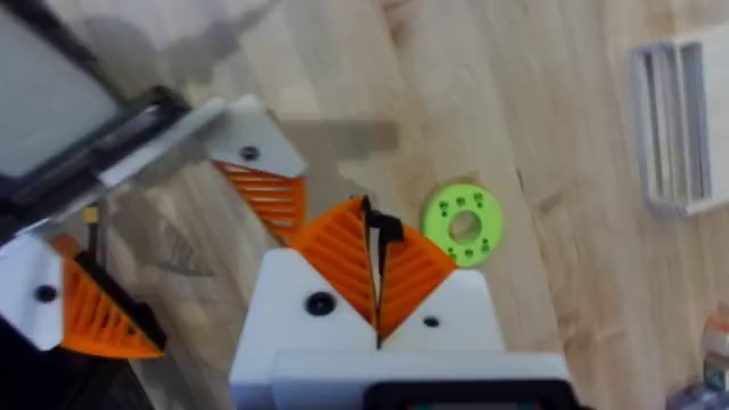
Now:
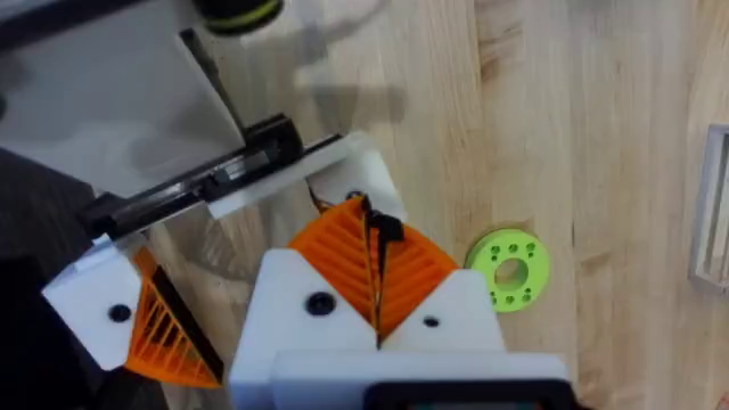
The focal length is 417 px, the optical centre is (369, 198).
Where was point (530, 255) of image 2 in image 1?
[479, 206]
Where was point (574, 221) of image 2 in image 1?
[518, 166]
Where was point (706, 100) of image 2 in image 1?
[621, 28]
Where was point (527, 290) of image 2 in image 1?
[485, 241]
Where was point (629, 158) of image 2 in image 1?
[558, 96]
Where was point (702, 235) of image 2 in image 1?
[647, 158]
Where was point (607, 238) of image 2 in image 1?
[555, 178]
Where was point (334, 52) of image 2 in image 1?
[245, 42]
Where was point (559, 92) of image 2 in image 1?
[474, 43]
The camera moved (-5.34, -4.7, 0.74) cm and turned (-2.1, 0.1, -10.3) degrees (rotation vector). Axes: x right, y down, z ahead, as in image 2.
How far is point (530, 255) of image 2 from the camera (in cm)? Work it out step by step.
In image 1: (479, 206)
Lens distortion: small
Corrected for the turn = (479, 206) rotated by (2.1, -0.1, 10.3) degrees = (476, 210)
Disparity in x = 476 - 530 = -54 px
Pixels from centre = 476 - 369 = 107 px
Depth = (focal length * move right - pixels from centre * move ahead) / disparity = (417 * (-5.34) - 107 * 0.74) / (-54) = (-2226.78 - 79.18) / (-54) = -2305.96 / (-54) = 42.7 cm
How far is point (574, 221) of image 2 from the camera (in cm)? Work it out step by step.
In image 1: (518, 166)
Lens distortion: small
Corrected for the turn = (518, 166) rotated by (2.1, -0.1, 10.3) degrees = (522, 178)
Disparity in x = 522 - 574 = -52 px
Pixels from centre = 522 - 369 = 153 px
Depth = (focal length * move right - pixels from centre * move ahead) / disparity = (417 * (-5.34) - 153 * 0.74) / (-52) = (-2226.78 - 113.22) / (-52) = -2340 / (-52) = 45.0 cm
